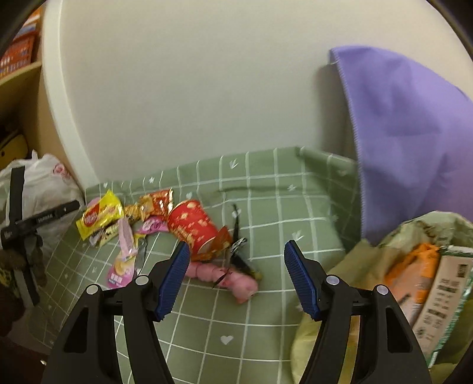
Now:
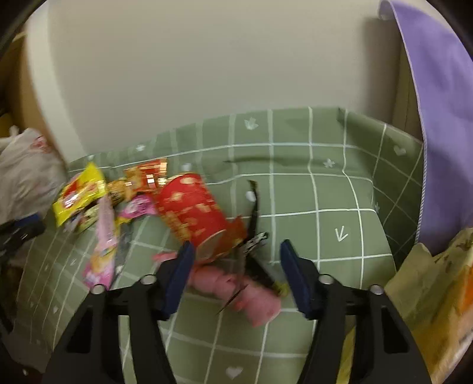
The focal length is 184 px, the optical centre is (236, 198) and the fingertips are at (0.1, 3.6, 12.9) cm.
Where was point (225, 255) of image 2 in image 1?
[218, 255]
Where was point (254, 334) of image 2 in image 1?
[240, 311]
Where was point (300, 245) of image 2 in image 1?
[270, 245]
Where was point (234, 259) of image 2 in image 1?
[224, 259]
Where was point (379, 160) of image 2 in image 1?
[330, 181]
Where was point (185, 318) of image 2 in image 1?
[190, 301]
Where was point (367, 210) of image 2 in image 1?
[319, 219]
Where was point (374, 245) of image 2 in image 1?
[327, 243]
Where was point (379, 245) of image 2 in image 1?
[330, 242]
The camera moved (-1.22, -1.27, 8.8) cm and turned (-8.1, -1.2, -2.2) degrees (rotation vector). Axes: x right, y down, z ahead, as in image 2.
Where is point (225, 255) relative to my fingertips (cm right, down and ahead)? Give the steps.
Same point in image 1: (218, 255)
Lens distortion: small
Without the rotation = (218, 255) rotated by (8.1, 1.2, 2.2) degrees = (221, 227)
Parallax in y = 227 − 255 = -28 px
Pixels from centre = 227 − 198 = 29 px
Depth = (focal length × move down − pixels from centre × move ahead) / parallax = (184 × (-1.27) − 29 × 8.8) / (-28) = (-233.68 − 255.2) / (-28) = -488.88 / (-28) = 17.5 cm
Right of the camera ≈ -1.0 cm
Down from the camera ≈ 5.7 cm
From the fingertips = (right, down, depth) − fingertips = (-1.0, 5.7, 17.5) − (0.1, 3.6, 12.9) = (-1.1, 2.1, 4.6) cm
Between the fingers? no
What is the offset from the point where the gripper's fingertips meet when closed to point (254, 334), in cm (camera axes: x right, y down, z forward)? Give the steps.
Same point in image 1: (240, 311)
Lens distortion: too large to triangulate
Depth ≈ 13.5 cm
Right of the camera ≈ 1.7 cm
Down from the camera ≈ 12.6 cm
From the fingertips = (right, down, depth) − fingertips = (1.7, 12.6, 13.5) − (0.1, 3.6, 12.9) = (1.6, 9.0, 0.6) cm
Between the fingers? no
